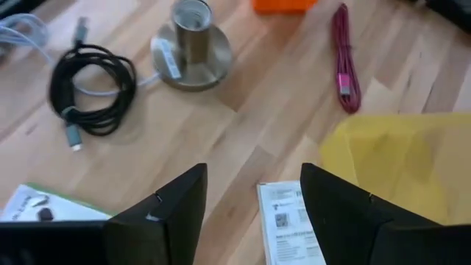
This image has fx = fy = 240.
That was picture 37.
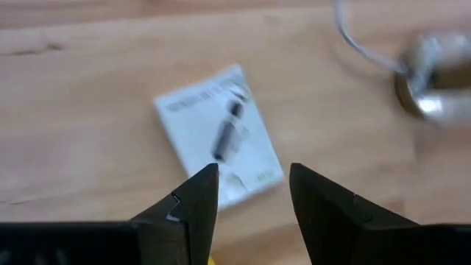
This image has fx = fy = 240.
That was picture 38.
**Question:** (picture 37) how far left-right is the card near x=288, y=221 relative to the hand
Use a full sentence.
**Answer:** With respect to the gripper tips, the lateral displacement of the card near x=288, y=221 is 0.047 meters to the right.

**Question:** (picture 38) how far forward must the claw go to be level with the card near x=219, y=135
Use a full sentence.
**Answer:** The fingertips would come level with the card near x=219, y=135 after a forward move of 0.113 meters.

